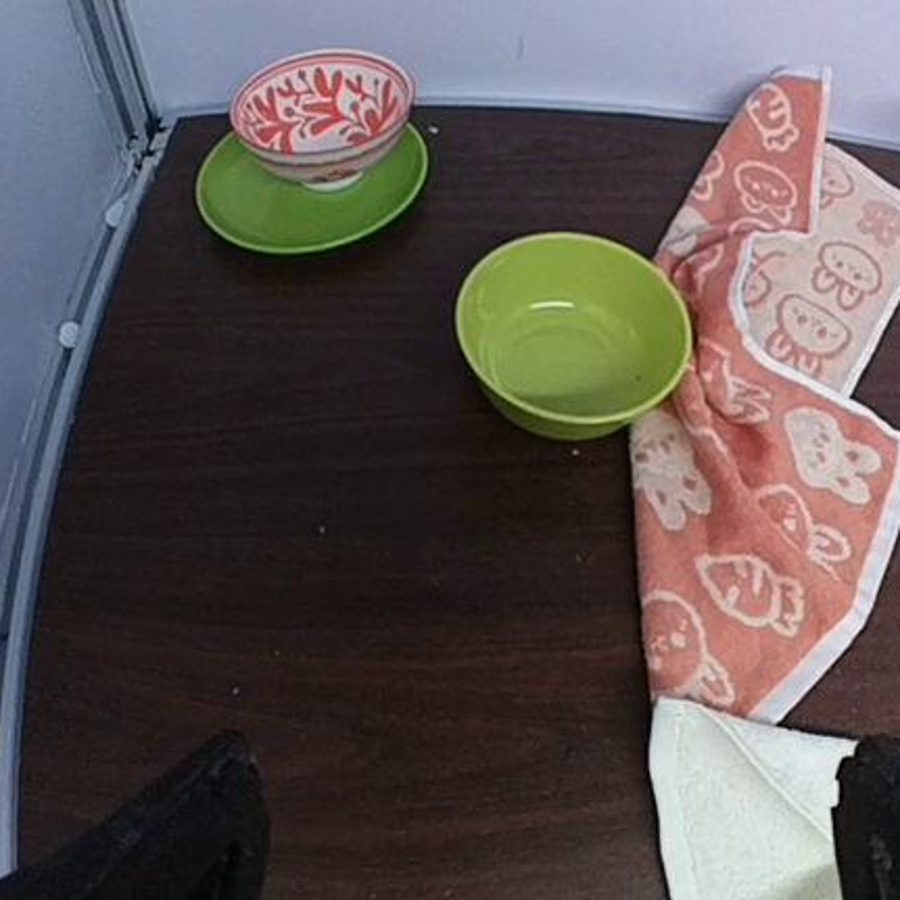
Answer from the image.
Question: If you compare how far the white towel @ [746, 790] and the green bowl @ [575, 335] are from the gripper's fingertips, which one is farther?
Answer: the green bowl

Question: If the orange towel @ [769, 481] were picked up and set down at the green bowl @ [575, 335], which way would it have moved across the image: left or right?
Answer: left

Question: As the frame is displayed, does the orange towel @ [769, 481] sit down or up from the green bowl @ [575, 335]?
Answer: down

